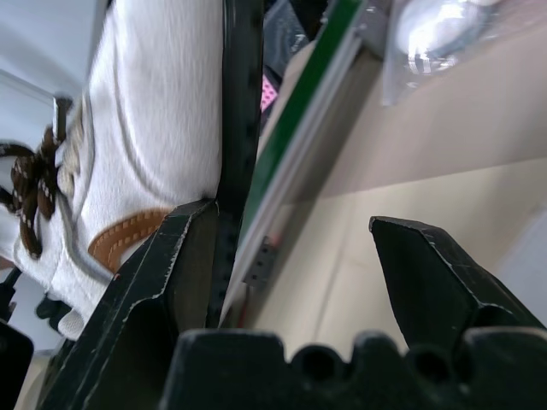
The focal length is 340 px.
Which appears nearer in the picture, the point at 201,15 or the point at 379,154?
the point at 201,15

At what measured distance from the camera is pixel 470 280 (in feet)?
0.213

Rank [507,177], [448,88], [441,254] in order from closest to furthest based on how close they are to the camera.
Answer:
[441,254], [507,177], [448,88]

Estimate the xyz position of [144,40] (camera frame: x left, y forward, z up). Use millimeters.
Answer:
(34, 93, 45)

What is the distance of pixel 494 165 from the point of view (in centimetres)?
24.7

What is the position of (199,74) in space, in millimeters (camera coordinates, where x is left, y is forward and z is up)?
(20, 95, 36)

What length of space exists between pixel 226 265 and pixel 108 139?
5.6 cm

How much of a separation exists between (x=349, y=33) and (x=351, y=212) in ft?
0.704

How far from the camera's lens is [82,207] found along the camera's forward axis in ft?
0.373

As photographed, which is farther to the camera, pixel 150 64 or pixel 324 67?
pixel 324 67

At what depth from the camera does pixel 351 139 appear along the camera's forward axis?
419 mm

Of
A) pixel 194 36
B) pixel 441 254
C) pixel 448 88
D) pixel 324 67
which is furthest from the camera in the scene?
pixel 324 67

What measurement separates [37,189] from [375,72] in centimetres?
41.9

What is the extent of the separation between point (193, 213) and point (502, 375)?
0.069 m

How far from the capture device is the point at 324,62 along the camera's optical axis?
0.417 meters

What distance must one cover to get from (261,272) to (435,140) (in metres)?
0.251

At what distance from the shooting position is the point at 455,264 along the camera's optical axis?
0.068 metres

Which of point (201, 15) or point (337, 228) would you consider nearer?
point (201, 15)

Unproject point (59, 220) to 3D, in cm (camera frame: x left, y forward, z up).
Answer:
(7.3, 11.7, -0.7)

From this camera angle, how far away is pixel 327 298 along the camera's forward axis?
1.095 ft

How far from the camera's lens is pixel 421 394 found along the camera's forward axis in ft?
0.160

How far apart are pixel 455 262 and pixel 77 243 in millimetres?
114

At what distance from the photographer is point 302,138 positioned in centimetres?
39.7
